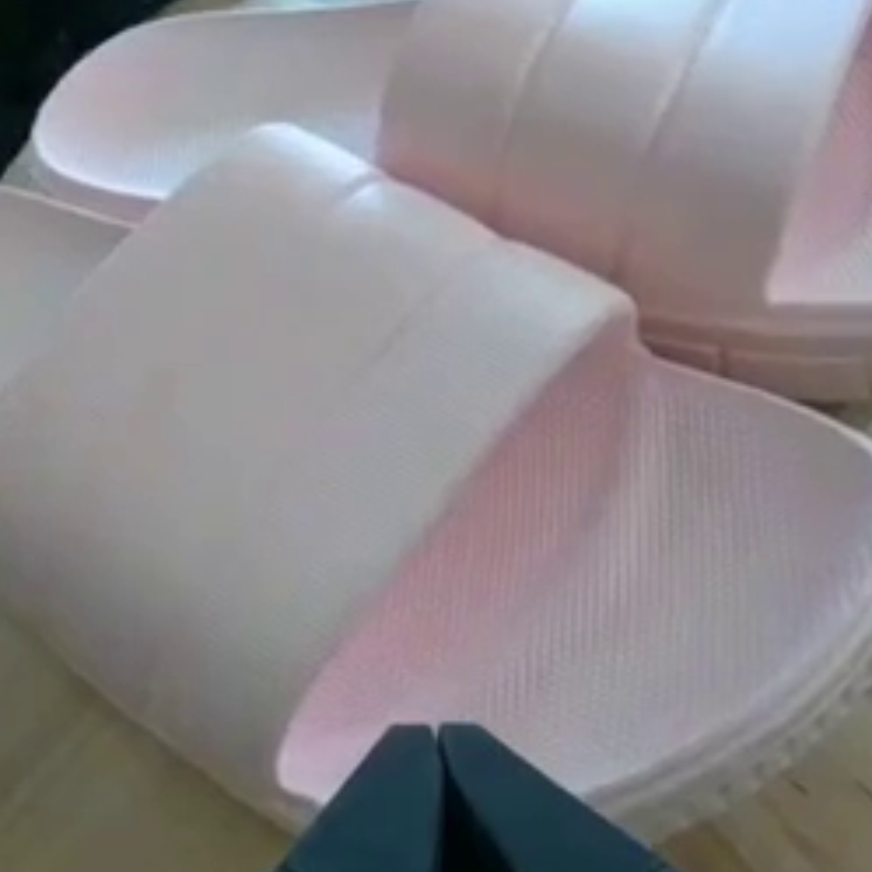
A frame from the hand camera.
object width the ribbed strap @ x=225, y=453 ... 9.2 cm.
the ribbed strap @ x=225, y=453 range from camera ... 16.4 cm.
